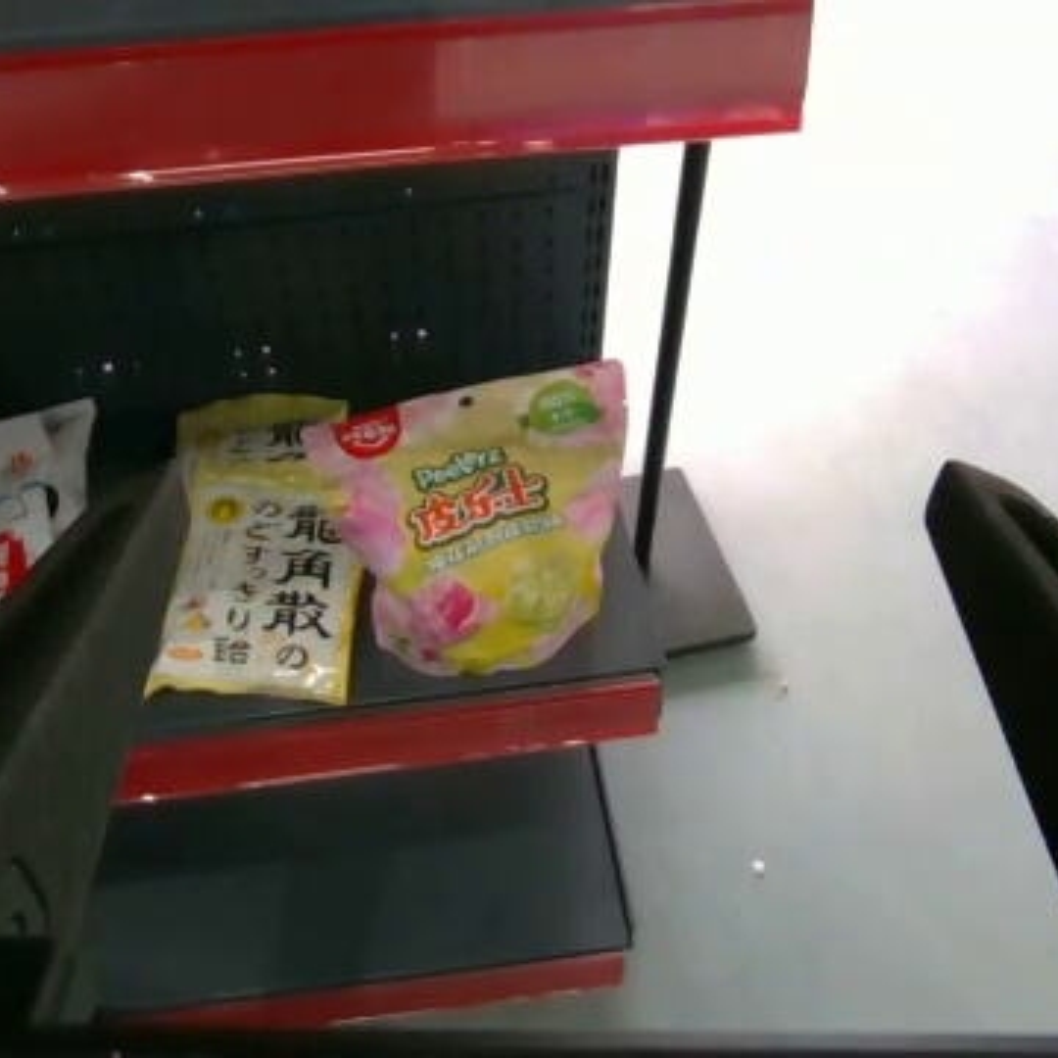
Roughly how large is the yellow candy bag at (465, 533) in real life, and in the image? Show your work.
Actual size ≈ 15.2 cm
Opposite edges: (360, 557), (615, 500)
Size in the image = √((615 - 360)² + (557 - 500)²) = 261 px
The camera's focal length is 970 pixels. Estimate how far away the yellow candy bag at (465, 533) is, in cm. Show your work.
Distance from the camera = focal length · actual size / size in the image = 970 · 15.2 / 261 = 56.5 cm
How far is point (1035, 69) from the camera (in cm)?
193.4
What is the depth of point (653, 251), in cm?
165.4
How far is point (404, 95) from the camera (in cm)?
28.9
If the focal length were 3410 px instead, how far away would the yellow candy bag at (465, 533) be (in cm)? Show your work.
Distance from the camera = focal length · actual size / size in the image = 3410 · 15.2 / 261 = 198.6 cm
